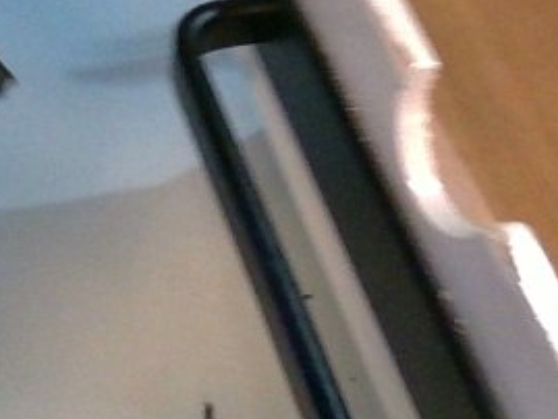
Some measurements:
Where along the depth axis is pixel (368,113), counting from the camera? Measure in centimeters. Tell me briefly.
Somewhere near 18 cm.

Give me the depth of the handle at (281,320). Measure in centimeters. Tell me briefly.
Somewhere near 17 cm.

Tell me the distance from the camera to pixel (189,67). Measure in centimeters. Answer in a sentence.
The depth is 20 cm.

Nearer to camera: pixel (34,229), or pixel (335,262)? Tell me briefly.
Should be pixel (335,262).

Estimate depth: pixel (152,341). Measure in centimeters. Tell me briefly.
Estimated at 36 cm.

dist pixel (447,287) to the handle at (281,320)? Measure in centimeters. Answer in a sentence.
They're about 3 cm apart.

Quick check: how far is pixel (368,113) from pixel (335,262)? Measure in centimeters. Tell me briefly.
Roughly 4 cm.

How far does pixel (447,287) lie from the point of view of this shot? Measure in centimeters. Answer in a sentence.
The camera is 16 cm from pixel (447,287).

